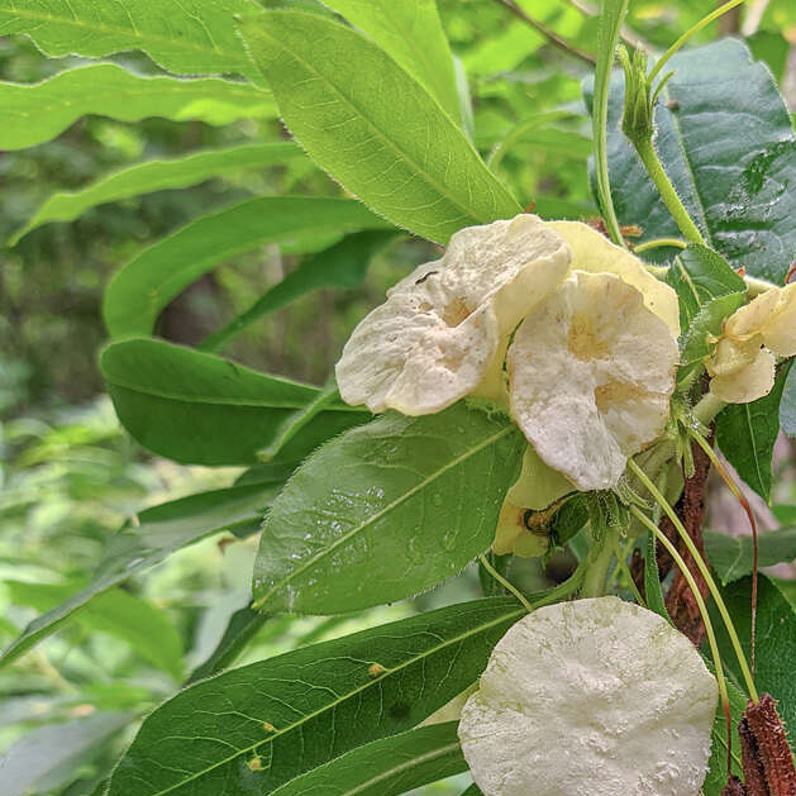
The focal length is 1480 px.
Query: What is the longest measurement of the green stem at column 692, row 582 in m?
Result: 0.04
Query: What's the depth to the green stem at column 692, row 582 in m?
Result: 0.20
